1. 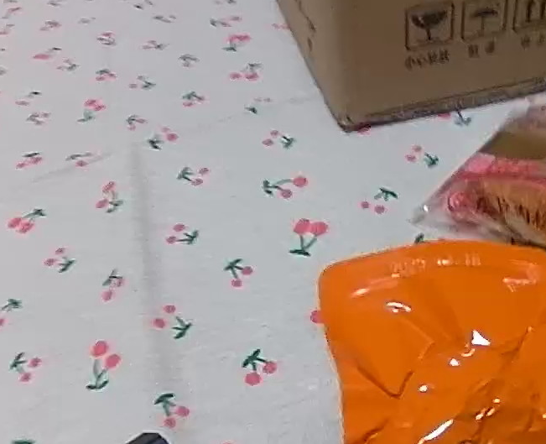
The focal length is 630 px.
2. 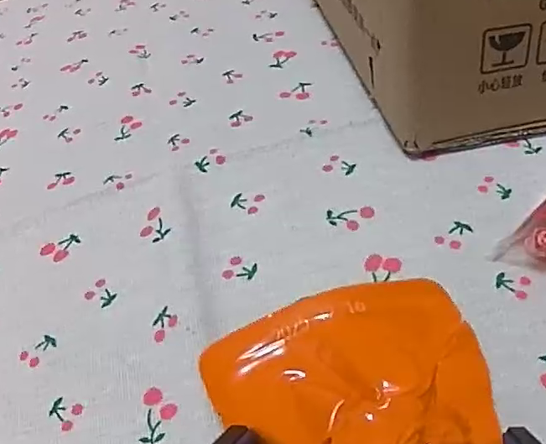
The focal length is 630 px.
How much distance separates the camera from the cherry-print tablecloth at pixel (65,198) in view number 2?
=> 10.1 inches.
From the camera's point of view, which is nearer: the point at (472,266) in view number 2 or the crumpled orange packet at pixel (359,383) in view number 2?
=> The crumpled orange packet at pixel (359,383) in view number 2.
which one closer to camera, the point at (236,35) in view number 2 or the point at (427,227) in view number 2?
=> The point at (427,227) in view number 2.
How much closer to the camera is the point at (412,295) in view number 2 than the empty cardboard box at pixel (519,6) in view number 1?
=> 2.7 inches.
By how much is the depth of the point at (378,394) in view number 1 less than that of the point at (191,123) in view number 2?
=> 4.6 inches.
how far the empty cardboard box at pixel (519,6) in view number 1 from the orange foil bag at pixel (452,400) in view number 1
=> 6.6 inches.
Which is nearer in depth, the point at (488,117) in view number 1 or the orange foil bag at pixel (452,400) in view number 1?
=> The orange foil bag at pixel (452,400) in view number 1.
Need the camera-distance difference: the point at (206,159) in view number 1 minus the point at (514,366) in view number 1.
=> 4.5 inches.
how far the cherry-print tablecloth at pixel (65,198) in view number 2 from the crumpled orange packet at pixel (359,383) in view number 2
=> 6.5 inches.
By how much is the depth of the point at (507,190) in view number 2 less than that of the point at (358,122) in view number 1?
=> 1.4 inches.
